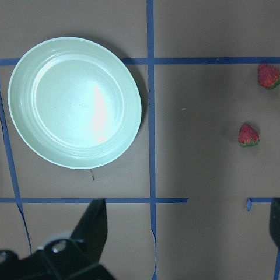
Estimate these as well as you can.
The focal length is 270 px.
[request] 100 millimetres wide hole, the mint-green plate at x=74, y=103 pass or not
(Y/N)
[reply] N
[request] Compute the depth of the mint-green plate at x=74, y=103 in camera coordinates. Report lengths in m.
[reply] 0.421
